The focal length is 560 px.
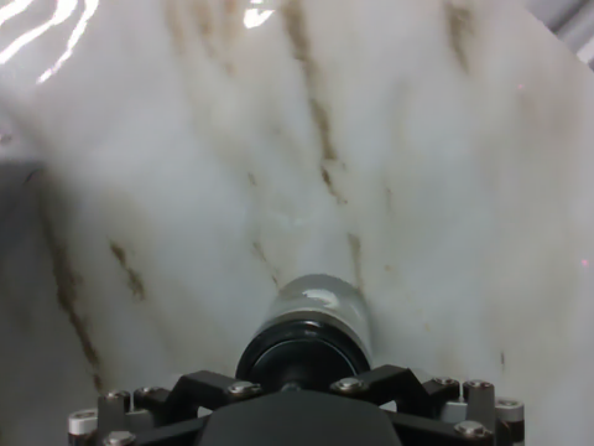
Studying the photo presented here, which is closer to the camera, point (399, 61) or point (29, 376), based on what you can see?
point (399, 61)

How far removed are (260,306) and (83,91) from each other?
0.179 metres

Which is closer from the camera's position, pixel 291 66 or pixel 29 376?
pixel 291 66

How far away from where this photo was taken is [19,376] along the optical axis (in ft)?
1.271

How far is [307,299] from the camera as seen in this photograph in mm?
300

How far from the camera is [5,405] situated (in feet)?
1.282

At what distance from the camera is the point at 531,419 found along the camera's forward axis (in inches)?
13.96

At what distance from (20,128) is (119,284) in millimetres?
120

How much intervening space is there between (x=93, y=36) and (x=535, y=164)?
0.936ft

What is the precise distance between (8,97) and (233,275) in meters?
0.186

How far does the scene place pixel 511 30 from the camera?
1.082ft

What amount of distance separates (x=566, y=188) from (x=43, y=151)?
330mm

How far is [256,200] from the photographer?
35.7 cm

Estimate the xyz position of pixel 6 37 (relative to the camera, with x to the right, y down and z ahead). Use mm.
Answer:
(-186, -119, 362)

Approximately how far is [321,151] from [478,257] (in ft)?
0.386

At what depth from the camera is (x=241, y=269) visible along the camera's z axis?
36.3 cm

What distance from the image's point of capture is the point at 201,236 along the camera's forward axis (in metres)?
0.363

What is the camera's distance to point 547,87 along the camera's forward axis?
33.1 centimetres

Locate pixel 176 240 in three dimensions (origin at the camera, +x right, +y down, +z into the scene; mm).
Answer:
(-78, 12, 365)

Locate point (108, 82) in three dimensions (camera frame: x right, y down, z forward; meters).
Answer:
(-0.120, -0.089, 0.358)
